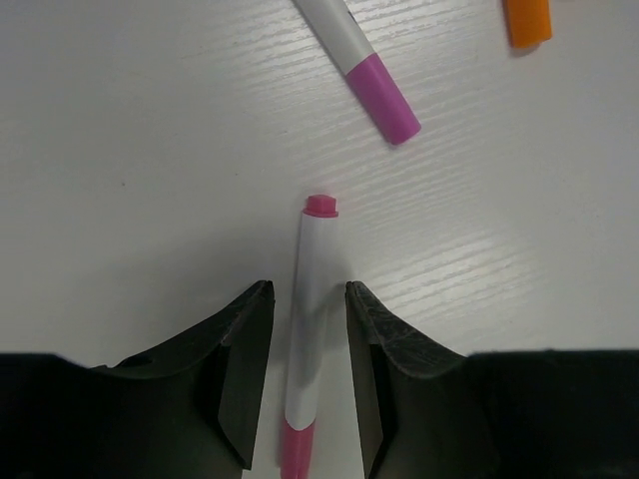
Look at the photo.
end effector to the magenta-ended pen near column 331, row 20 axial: 5.7 centimeters.
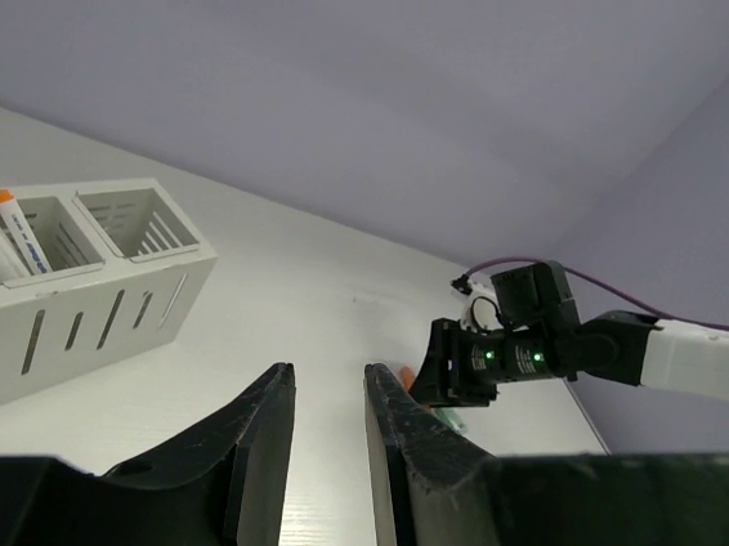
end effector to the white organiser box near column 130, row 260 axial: 19.9 centimeters.
